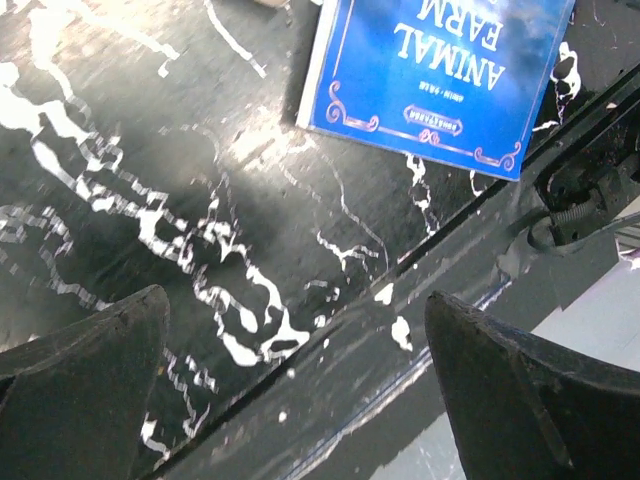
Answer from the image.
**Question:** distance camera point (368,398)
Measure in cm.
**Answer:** ~28.2 centimetres.

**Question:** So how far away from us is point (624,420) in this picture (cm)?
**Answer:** ~6.0 centimetres.

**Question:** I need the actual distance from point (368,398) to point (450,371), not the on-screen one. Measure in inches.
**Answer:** ~6.7 inches.

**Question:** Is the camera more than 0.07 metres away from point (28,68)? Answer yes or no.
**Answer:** Yes.

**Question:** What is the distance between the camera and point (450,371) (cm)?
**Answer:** ~12.6 centimetres.

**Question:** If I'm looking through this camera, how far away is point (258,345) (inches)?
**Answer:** ~9.3 inches.

